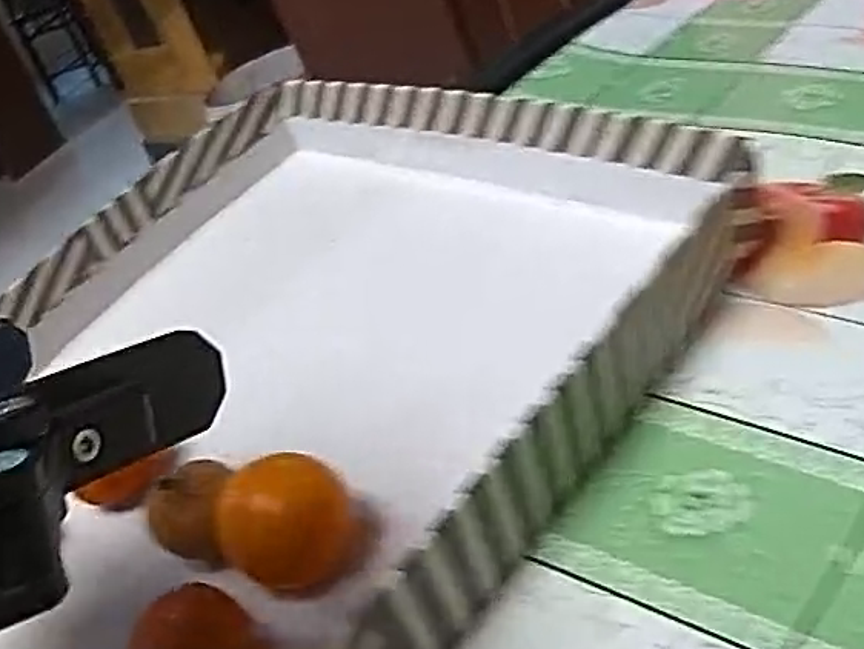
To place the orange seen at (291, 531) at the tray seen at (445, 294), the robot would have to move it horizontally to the right in the image.
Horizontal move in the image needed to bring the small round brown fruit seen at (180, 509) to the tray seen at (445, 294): right.
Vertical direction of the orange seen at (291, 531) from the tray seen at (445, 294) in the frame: down
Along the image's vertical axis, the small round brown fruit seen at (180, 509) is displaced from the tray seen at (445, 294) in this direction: down.
